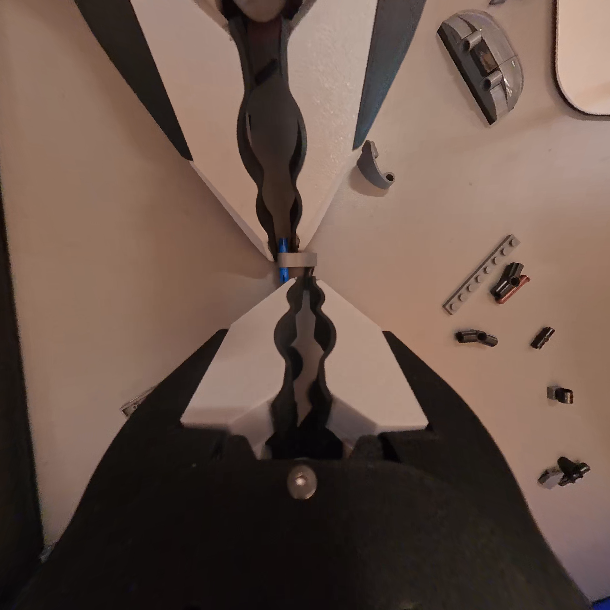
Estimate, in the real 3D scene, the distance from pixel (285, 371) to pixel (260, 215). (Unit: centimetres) 7.7 cm
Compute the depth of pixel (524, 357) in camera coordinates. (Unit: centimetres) 17.4 cm
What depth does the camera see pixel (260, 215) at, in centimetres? 12.1 cm
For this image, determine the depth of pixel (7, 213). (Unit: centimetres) 13.8 cm
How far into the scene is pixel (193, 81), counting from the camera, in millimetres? 79 mm
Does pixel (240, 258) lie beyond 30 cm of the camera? no
